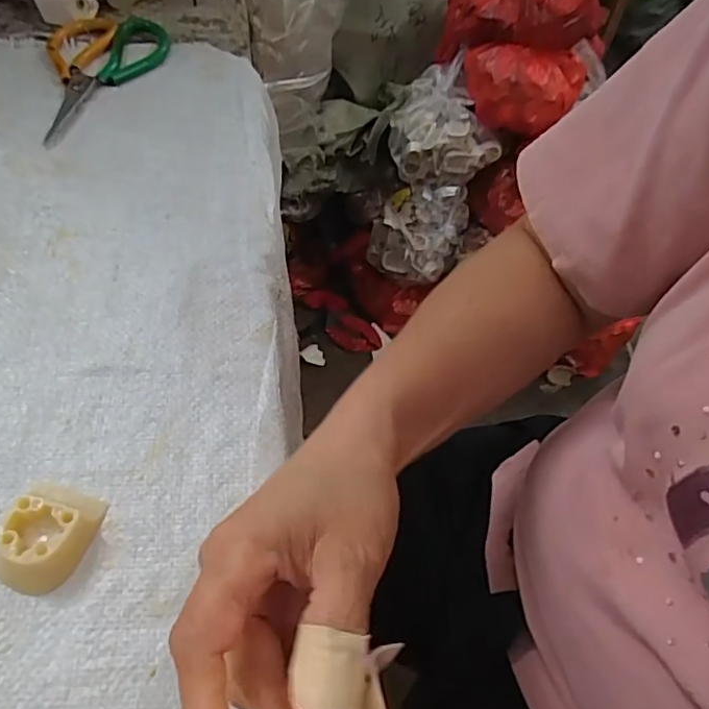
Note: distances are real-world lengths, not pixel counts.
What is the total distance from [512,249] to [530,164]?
46 millimetres

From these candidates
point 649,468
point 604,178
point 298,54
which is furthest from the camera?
point 298,54

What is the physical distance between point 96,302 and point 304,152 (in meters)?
0.812

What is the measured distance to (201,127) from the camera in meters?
0.454

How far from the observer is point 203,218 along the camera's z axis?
0.397 m

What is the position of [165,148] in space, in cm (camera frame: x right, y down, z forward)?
(-14.6, -15.6, 43.2)

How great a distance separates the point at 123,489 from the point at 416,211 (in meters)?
0.993

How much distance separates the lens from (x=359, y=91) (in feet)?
4.096

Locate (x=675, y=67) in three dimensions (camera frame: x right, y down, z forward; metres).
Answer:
(0.130, -0.118, 0.252)

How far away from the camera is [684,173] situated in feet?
0.808

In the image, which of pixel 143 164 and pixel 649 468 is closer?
pixel 649 468

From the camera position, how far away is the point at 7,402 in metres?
0.296

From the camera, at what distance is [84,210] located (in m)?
0.386

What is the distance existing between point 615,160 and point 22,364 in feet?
1.043

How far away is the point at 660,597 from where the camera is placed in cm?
24.1

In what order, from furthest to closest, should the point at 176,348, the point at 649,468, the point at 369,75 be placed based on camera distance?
the point at 369,75 > the point at 176,348 > the point at 649,468

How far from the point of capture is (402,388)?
259 mm

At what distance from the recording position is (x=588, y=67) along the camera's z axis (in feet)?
3.988

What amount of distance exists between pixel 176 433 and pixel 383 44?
1223 millimetres

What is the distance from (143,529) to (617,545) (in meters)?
0.213

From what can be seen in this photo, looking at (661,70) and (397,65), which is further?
(397,65)

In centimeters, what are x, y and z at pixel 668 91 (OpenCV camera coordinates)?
(12.8, -10.9, 25.3)

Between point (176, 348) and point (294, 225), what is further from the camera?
point (294, 225)
